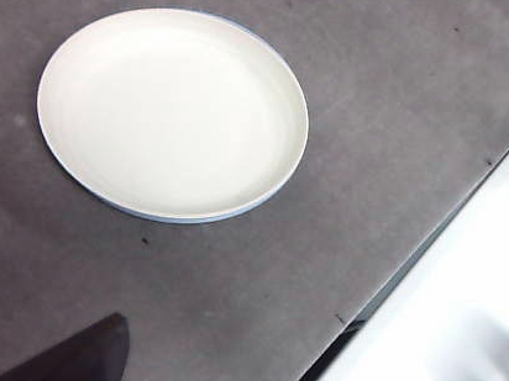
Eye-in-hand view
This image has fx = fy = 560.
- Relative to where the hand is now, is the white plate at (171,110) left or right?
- Hmm, left.
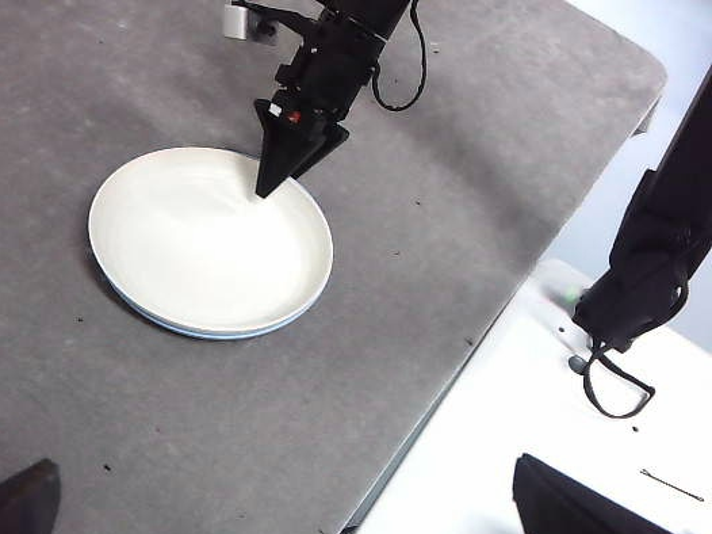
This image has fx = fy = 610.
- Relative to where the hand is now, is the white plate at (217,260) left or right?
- Hmm, left.
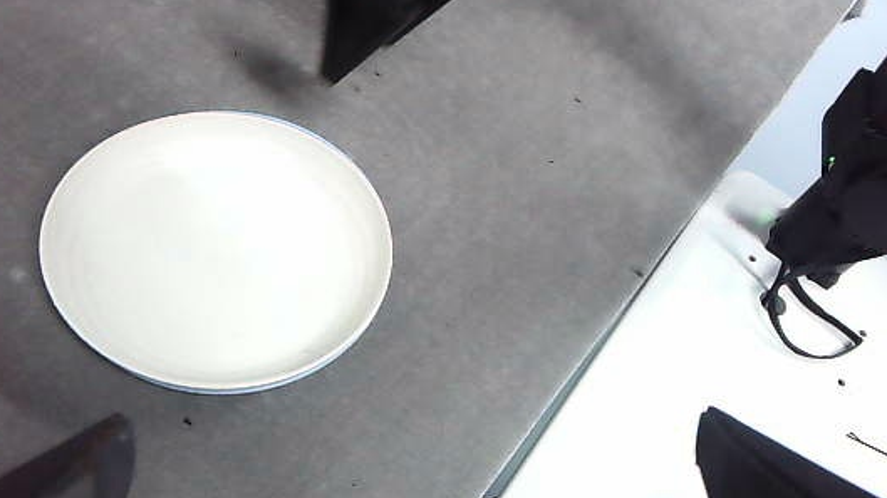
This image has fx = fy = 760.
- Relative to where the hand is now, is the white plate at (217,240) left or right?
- Hmm, left.
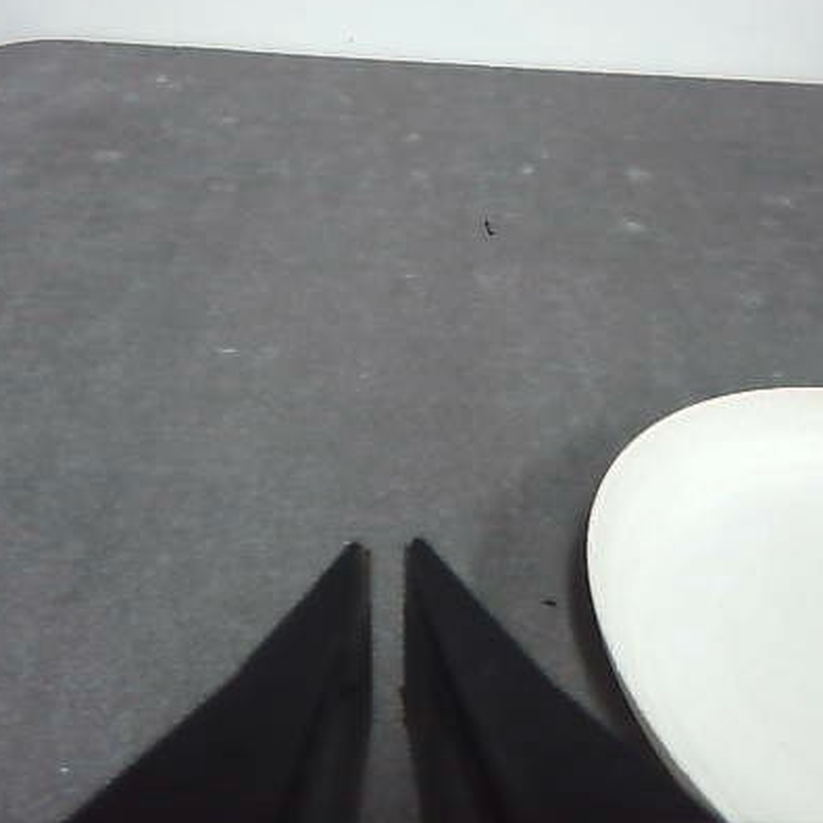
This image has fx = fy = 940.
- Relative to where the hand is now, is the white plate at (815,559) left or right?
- Hmm, right.
